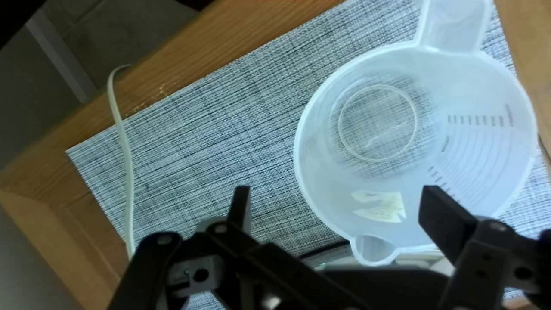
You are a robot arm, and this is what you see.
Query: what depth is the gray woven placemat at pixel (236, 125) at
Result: 12.8 inches.
